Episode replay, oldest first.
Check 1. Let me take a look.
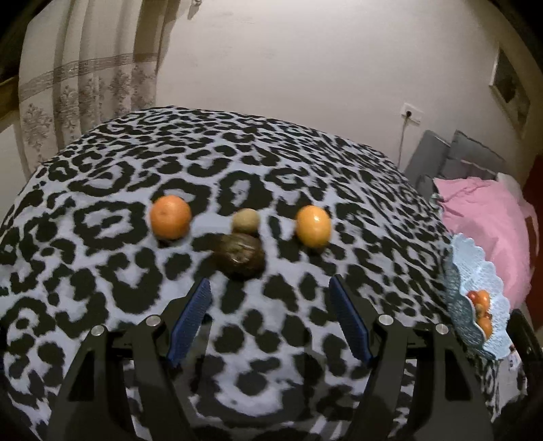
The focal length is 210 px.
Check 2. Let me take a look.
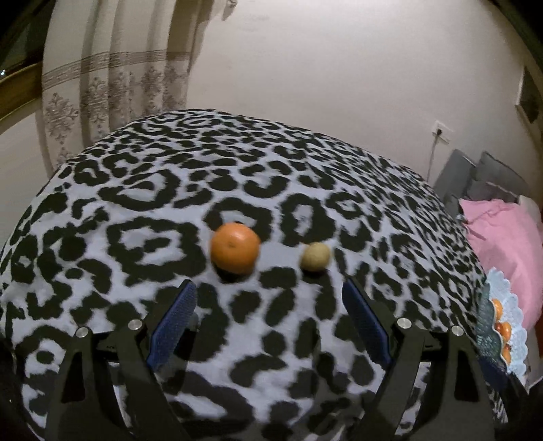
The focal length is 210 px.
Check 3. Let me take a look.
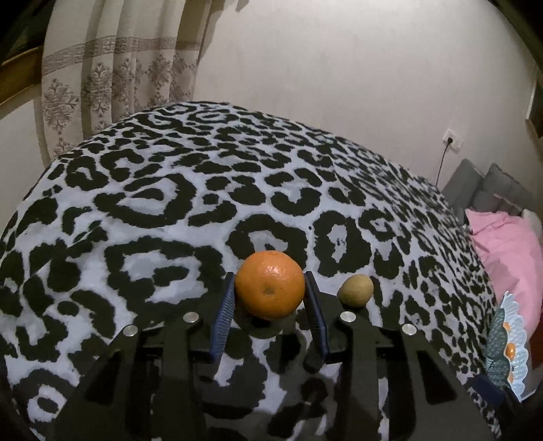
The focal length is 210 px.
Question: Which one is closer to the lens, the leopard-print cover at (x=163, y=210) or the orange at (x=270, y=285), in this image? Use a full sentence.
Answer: Between the orange at (x=270, y=285) and the leopard-print cover at (x=163, y=210), the nearer to the camera turns out to be the orange.

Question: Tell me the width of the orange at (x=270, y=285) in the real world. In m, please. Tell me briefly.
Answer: Measured across, the orange at (x=270, y=285) comes to 0.037 m.

